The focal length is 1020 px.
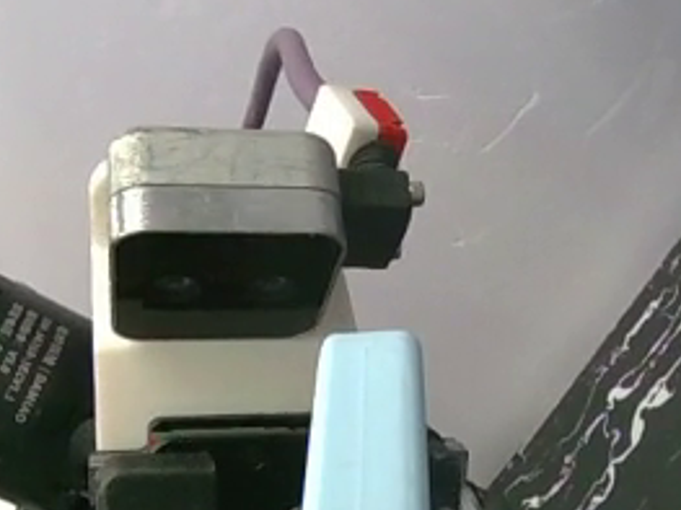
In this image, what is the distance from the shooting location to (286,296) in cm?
20.0

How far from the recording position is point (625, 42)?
75.6 cm

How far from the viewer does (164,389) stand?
0.668 ft

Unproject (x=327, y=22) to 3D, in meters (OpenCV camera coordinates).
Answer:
(-0.008, -0.158, 0.727)

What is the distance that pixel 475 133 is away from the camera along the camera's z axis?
762mm

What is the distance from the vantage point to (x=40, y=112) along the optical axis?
28.30 inches

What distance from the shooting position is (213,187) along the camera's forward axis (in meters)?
0.181

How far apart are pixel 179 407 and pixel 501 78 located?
0.591 metres

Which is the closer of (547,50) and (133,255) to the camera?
(133,255)

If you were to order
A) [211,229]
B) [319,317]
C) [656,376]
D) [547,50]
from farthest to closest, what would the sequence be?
[547,50] → [656,376] → [319,317] → [211,229]

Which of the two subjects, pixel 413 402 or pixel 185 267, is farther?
pixel 185 267

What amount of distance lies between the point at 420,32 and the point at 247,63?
123mm

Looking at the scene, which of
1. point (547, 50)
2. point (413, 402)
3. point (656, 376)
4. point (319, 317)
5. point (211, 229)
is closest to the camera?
point (413, 402)

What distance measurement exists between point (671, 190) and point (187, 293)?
0.648 meters

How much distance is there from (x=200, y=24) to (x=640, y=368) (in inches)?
15.13

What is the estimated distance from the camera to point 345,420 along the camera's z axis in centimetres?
10.3

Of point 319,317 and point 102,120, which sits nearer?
point 319,317

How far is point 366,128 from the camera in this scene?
7.70 inches

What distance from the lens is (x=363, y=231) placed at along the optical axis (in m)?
0.194

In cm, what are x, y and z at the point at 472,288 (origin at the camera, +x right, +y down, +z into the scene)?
(10.4, 2.7, 79.6)

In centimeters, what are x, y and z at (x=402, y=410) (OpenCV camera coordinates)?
(0.7, 1.6, 10.5)

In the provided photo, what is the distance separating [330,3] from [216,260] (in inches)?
22.24
